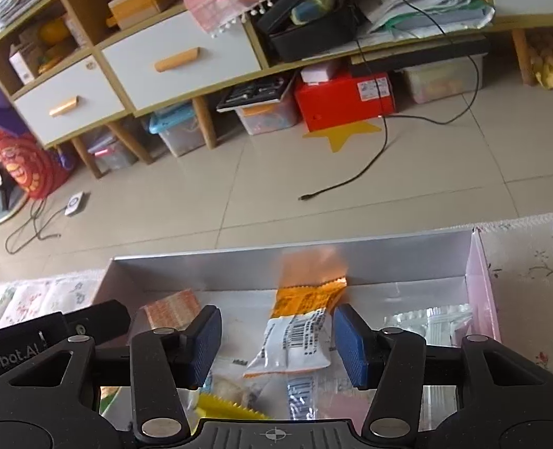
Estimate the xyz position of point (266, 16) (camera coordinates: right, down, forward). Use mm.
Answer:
(-22, -441, 746)

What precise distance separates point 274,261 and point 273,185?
25.17 inches

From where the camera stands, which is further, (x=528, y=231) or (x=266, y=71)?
(x=266, y=71)

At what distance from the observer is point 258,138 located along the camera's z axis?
1.021m

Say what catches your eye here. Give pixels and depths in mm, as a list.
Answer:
- orange-and-white packet (300, 324): 214 mm

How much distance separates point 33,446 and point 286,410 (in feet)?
0.598

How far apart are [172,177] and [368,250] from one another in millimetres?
907

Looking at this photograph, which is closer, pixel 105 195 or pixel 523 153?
pixel 523 153

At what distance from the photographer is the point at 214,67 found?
858mm

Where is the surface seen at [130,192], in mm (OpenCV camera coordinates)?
(-427, -92, 1081)

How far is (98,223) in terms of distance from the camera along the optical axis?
1031 mm

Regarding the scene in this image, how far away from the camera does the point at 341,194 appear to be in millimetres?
785

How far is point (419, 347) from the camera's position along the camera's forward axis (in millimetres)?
84

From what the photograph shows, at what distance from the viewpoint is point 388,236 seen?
217mm

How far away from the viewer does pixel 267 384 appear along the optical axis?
0.731 ft

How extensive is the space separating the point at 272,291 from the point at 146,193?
871mm

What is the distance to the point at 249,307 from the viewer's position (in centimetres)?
26.2

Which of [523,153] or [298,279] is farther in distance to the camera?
[523,153]
